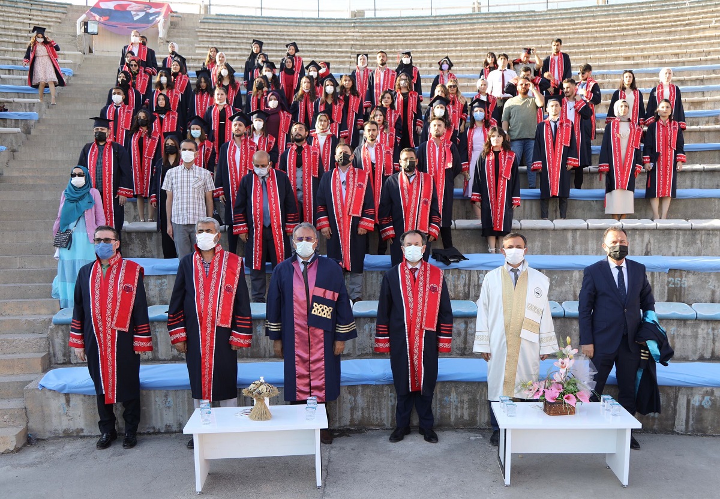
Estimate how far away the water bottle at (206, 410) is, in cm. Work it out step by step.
Endpoints: (204, 399), (206, 424)
True size ≈ 16.9 cm
Apparent size = √((206 - 204)² + (424 - 399)²) = 25 px
Focal length ≈ 630 px
Depth = focal length × true size / apparent size = 630 × 16.9 / 25 = 425.9 cm
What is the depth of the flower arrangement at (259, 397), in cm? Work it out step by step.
Endpoints: (260, 377), (260, 420)
True size ≈ 28.8 cm
Apparent size = 420 - 377 = 43 px
Depth = focal length × true size / apparent size = 630 × 28.8 / 43 = 422.0 cm
